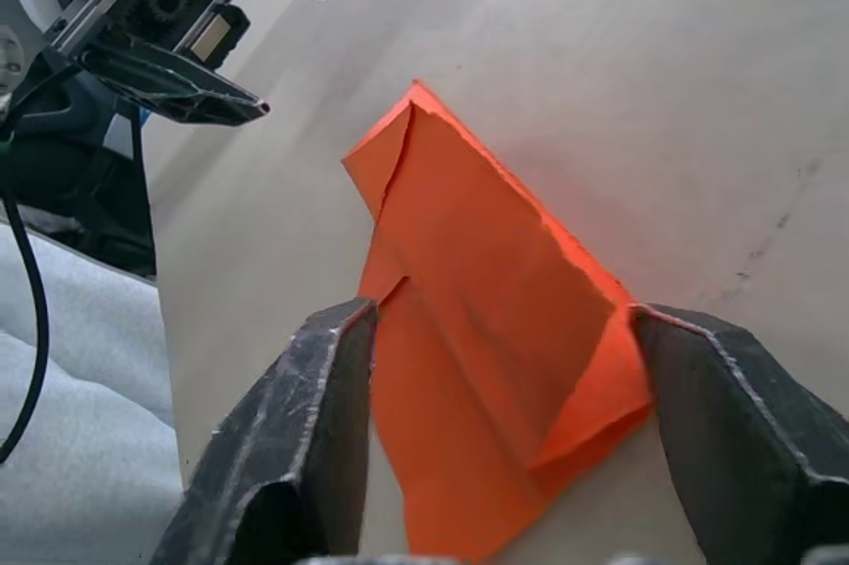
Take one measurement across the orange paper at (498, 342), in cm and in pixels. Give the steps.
Real size ~ 9.0 cm
Opposite edges: (452, 114), (535, 518)
Size in pixels = sqrt((535 - 452)**2 + (518 - 114)**2) = 412 px
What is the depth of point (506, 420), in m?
0.11
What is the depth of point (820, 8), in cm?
11.6
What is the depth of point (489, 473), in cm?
10.9
